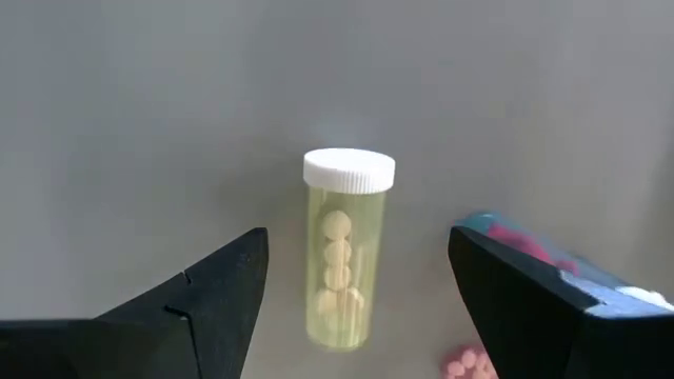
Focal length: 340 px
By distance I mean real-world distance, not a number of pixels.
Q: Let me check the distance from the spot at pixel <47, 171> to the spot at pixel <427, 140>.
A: Roughly 11.9 centimetres.
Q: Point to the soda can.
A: I can't tell, because I don't see any soda can.
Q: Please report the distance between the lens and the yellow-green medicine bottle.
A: Roughly 10.8 centimetres.
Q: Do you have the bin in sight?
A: Nope.
